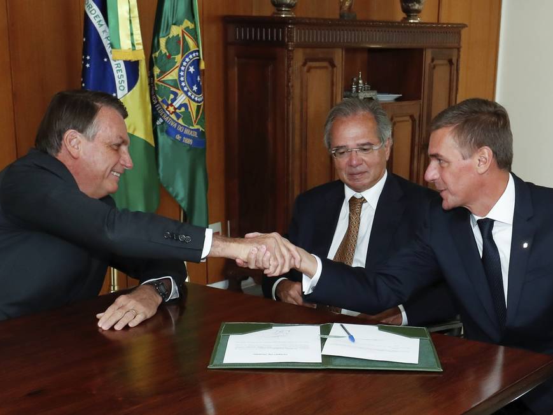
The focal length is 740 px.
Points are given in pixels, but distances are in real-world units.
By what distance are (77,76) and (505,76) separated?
4.66m

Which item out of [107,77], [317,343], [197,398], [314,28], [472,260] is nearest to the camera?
[197,398]

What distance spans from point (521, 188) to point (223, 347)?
41.4 inches

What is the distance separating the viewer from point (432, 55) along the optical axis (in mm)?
5667

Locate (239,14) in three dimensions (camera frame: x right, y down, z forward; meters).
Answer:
(-0.25, -1.33, 5.14)

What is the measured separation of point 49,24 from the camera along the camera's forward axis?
408cm

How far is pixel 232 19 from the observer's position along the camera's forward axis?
4925 millimetres

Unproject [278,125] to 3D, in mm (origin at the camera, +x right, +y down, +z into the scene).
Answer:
(12, -524, 4731)

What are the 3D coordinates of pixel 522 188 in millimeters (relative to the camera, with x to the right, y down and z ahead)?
(761, -58, 2291)

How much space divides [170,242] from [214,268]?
10.1 feet

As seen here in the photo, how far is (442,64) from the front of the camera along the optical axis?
5.79 m

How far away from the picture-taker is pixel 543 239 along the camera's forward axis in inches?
86.4

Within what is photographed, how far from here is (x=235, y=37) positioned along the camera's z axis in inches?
195

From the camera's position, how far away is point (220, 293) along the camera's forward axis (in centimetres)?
248

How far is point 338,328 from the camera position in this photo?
2067 millimetres

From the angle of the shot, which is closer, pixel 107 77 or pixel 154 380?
pixel 154 380

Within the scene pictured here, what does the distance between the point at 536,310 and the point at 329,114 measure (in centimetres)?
143

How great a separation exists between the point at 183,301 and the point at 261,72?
2687 millimetres

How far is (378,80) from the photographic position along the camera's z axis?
5937 mm

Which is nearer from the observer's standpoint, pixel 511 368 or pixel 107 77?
pixel 511 368

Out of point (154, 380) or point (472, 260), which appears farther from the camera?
point (472, 260)

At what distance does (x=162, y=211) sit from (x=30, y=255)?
8.09 ft

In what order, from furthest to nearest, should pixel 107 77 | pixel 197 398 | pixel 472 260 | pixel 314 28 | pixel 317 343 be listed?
pixel 314 28
pixel 107 77
pixel 472 260
pixel 317 343
pixel 197 398
